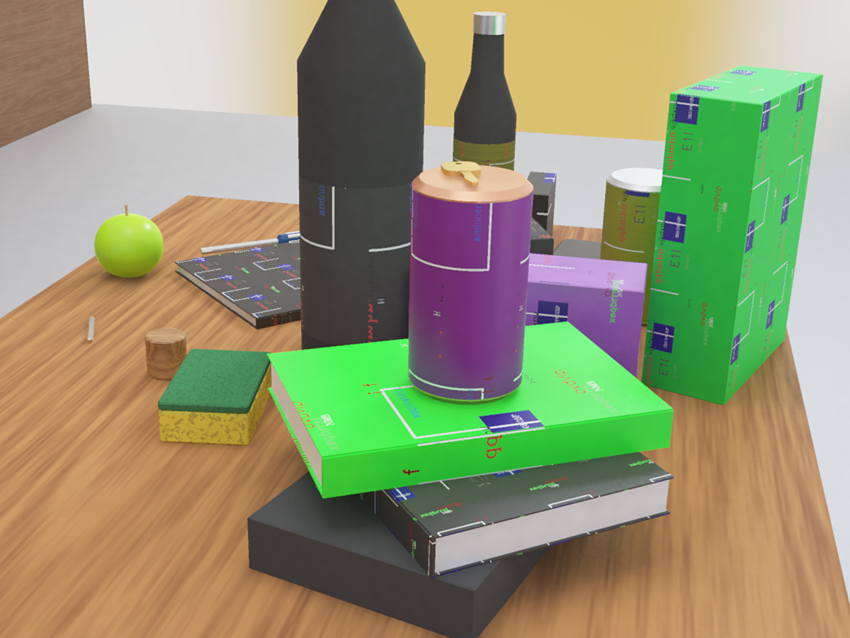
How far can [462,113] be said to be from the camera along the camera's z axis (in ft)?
3.599

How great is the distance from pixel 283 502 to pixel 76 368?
31.0 cm

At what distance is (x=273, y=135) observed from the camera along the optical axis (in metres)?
5.320

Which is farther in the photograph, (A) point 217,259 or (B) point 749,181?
(A) point 217,259

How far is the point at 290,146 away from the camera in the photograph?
5.131 metres

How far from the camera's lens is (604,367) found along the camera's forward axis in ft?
2.304

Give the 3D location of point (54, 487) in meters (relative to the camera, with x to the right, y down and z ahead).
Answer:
(-0.226, 0.103, 0.712)

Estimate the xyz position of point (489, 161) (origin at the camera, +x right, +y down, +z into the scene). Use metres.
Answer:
(0.061, -0.148, 1.102)

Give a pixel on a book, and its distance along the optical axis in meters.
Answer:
(433, 440), 0.608 meters

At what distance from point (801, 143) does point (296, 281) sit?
17.36 inches

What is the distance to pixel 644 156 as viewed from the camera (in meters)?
5.114

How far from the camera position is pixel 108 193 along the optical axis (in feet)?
14.249

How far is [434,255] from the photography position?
0.620m

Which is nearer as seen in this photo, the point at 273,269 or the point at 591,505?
the point at 591,505

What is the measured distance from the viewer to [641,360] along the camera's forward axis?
91.7cm

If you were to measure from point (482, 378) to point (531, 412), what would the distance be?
33 millimetres

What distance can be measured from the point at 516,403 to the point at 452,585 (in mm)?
122

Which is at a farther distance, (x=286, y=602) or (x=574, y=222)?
(x=574, y=222)
